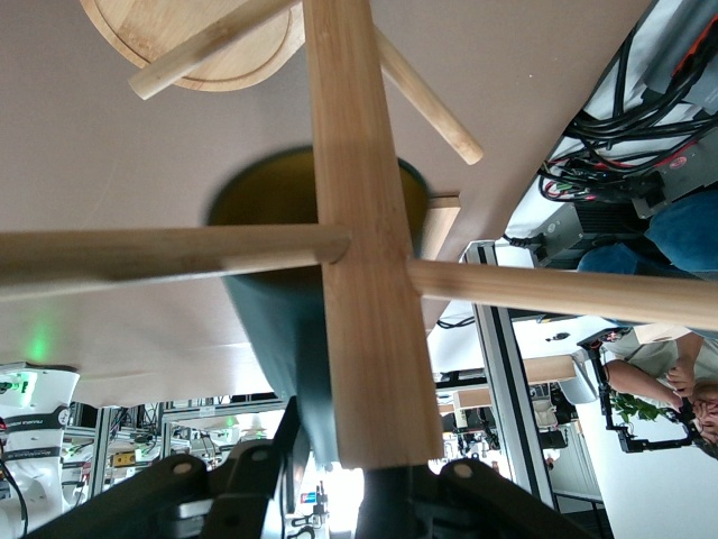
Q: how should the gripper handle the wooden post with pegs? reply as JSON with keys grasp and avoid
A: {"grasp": "close on the thick central post", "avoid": "knocking the side pegs into nearby objects"}
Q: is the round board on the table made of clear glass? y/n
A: No, it looks like wood.
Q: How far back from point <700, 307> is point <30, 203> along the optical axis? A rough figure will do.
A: By about 15 inches.
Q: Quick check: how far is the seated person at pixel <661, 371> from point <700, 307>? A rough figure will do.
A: 72 inches
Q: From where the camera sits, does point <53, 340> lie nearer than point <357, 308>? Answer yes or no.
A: no
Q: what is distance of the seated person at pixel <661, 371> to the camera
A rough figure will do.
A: Around 61 inches.
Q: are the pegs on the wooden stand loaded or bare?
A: The pegs in view are bare.
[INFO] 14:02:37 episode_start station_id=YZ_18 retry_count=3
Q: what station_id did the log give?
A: YZ_18
